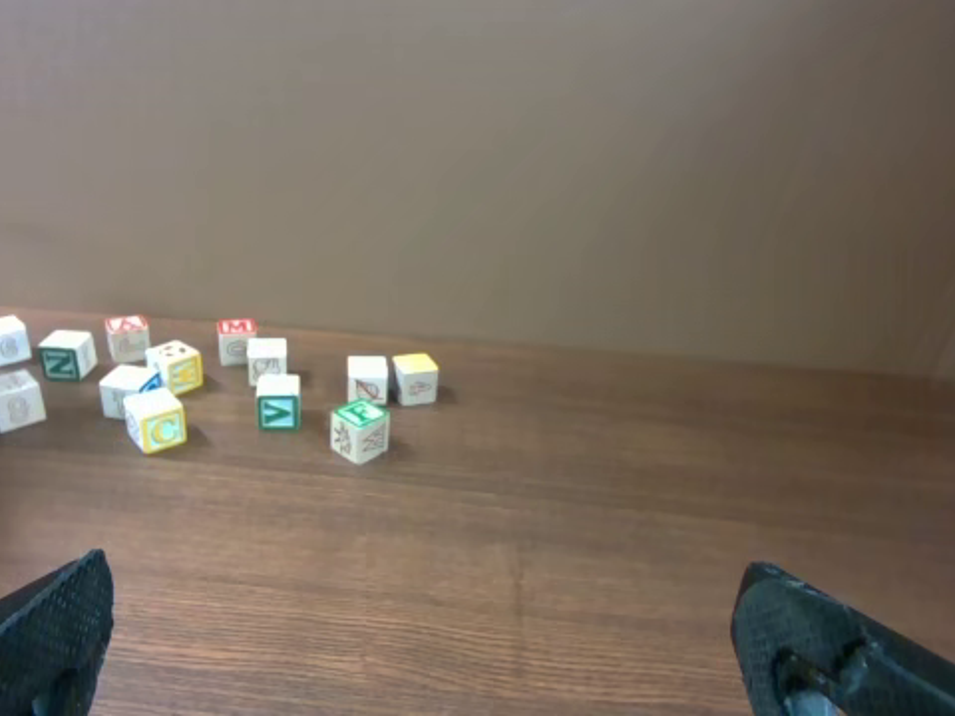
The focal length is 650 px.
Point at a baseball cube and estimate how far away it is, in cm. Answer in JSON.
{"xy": [361, 420], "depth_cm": 43.2}
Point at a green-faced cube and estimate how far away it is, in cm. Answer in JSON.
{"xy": [277, 386], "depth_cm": 47.0}
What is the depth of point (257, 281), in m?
0.623
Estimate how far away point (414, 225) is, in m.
0.597
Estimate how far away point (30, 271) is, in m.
0.621
